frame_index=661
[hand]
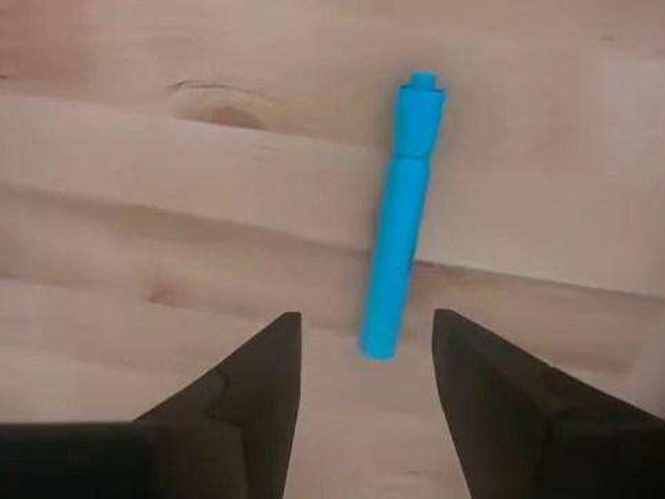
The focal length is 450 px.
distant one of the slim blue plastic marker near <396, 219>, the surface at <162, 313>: the surface at <162, 313>
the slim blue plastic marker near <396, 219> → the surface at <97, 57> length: 13 cm
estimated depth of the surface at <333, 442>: 25 cm
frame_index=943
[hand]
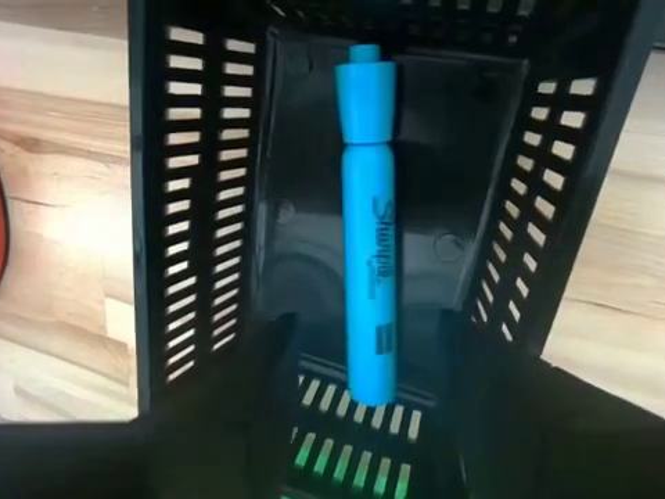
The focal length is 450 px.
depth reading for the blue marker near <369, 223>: 15 cm
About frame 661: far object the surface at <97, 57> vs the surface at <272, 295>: the surface at <272, 295>
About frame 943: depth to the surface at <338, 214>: 16 cm
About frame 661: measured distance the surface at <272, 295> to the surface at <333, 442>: 10 cm
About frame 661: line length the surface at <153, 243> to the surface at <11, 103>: 8 cm
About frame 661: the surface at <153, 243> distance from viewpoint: 21 cm
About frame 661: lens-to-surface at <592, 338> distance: 21 cm
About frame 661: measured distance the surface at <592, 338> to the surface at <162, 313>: 21 cm
